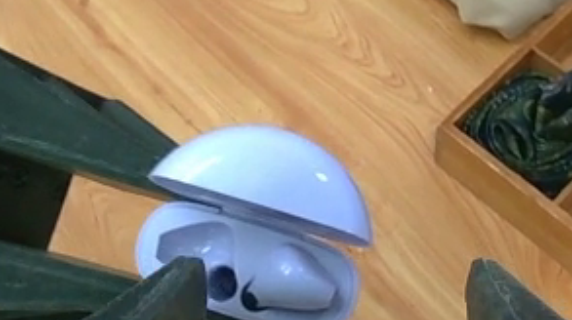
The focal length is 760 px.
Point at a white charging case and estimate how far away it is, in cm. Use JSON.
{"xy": [266, 215], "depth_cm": 15.6}
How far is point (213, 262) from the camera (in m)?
0.162
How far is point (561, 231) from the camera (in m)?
0.455
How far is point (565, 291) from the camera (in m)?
0.477
